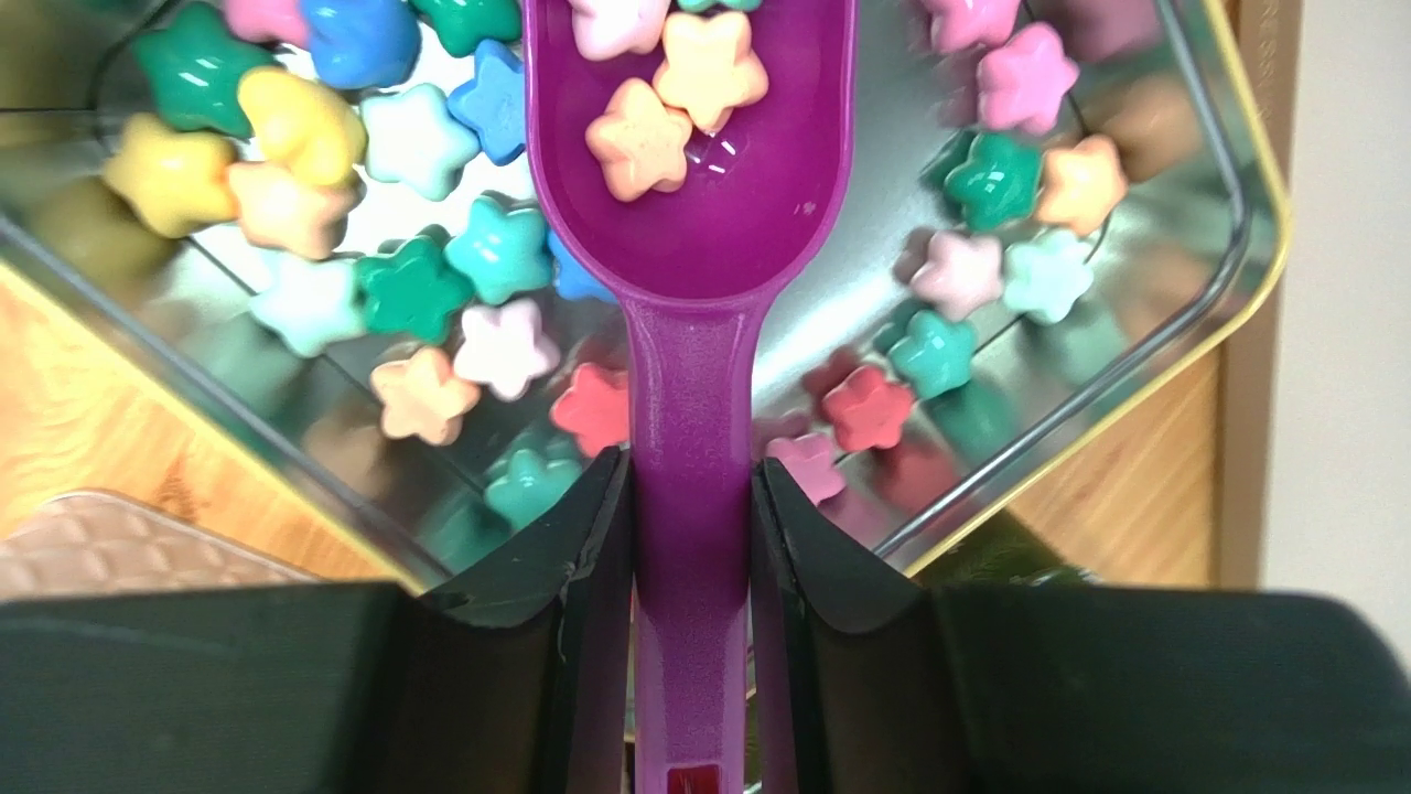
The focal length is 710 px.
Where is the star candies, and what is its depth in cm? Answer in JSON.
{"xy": [406, 285], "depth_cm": 15.3}
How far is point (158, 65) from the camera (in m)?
0.132
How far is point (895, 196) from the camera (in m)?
0.178
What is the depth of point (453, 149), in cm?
14.6
